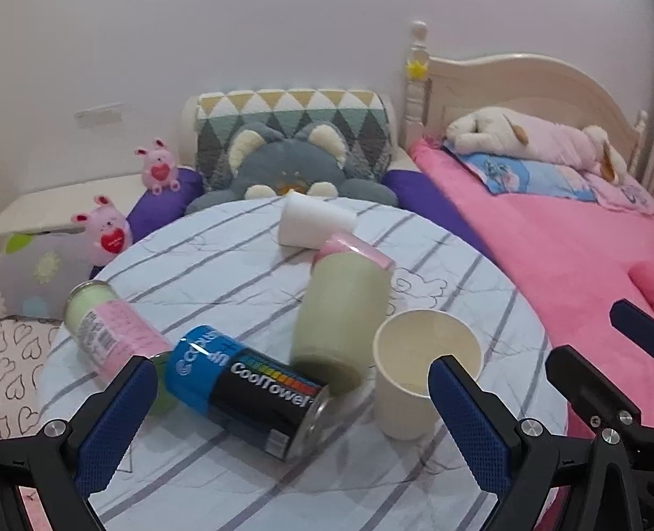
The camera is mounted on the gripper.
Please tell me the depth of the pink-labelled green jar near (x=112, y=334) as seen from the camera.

Close to 20.5 cm.

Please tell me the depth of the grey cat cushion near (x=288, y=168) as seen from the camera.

Close to 90.1 cm.

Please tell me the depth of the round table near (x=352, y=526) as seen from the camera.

Close to 16.8 cm.

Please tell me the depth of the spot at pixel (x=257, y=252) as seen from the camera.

Close to 40.1 cm.

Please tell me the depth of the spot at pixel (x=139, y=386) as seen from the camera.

Close to 8.7 cm.

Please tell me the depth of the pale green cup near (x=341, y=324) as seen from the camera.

Close to 24.0 cm.

